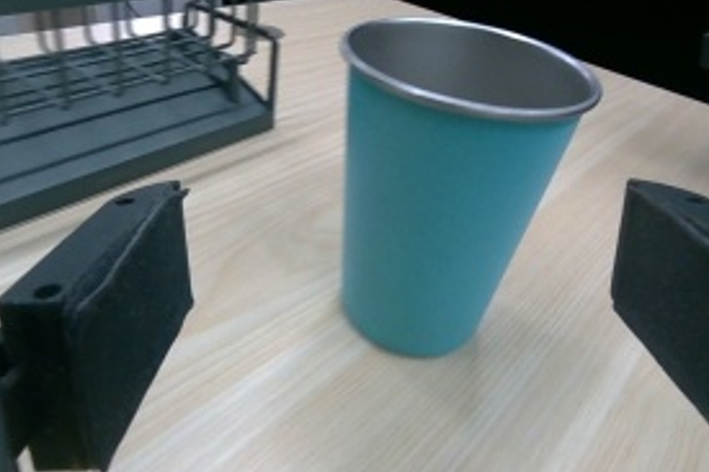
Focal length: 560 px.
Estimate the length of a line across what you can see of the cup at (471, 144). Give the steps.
Physical span ≈ 12.0 cm
Opposite edges: (471, 24), (471, 334)
Span in the image = 334 - 24 = 310 px
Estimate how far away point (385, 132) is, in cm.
17.0
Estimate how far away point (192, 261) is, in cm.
24.7
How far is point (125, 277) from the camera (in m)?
0.075
